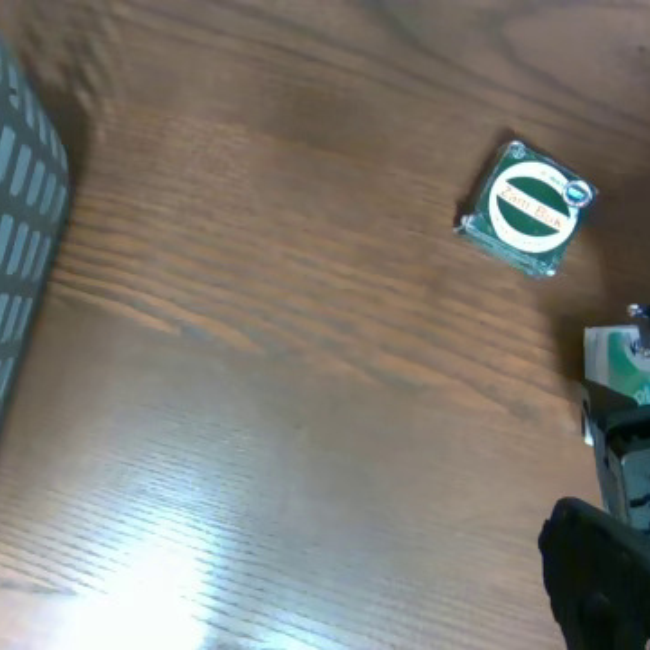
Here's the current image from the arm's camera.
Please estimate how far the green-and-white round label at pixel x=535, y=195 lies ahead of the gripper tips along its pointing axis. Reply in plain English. Close to 0.288 metres.
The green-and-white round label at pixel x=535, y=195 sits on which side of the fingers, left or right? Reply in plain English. The green-and-white round label at pixel x=535, y=195? right.
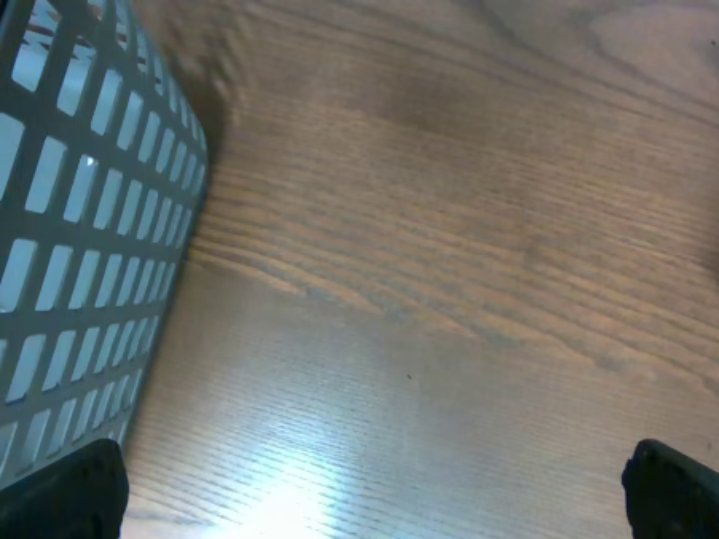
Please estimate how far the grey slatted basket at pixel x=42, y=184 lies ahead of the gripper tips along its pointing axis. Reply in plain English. Close to 0.112 metres.
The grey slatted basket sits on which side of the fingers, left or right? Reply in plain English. The grey slatted basket? left.
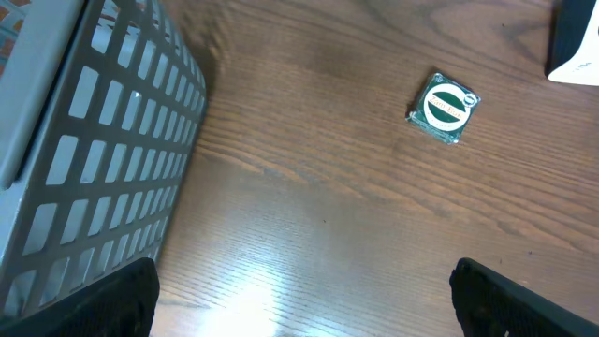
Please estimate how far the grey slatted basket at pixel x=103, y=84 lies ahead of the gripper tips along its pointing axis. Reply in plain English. Close to 0.101 metres.
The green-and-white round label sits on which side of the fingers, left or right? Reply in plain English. The green-and-white round label? right.
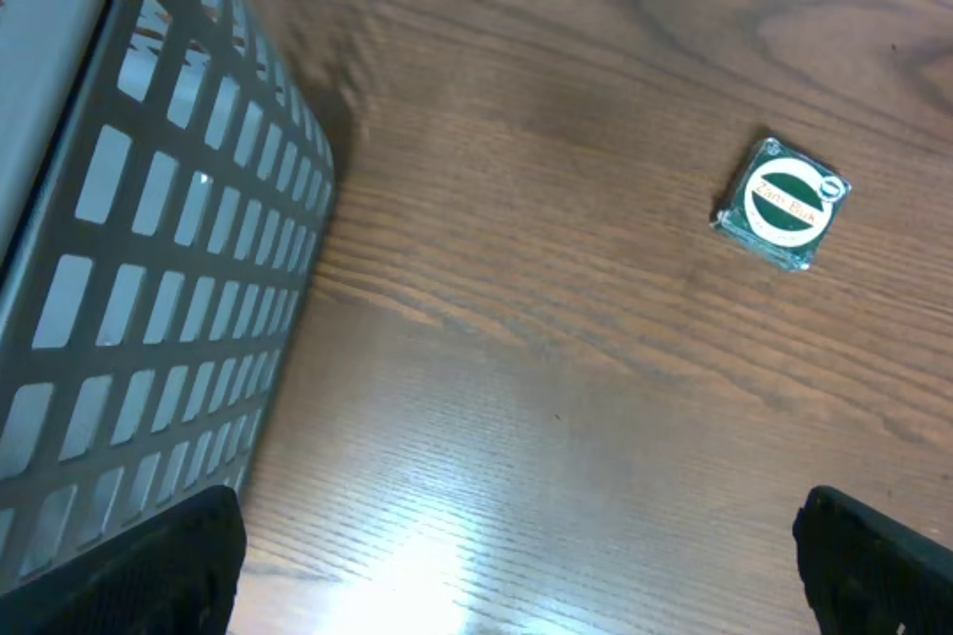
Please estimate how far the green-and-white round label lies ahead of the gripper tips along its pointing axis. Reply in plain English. Close to 0.286 metres.
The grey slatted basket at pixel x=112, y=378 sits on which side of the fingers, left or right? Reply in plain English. The grey slatted basket? left.
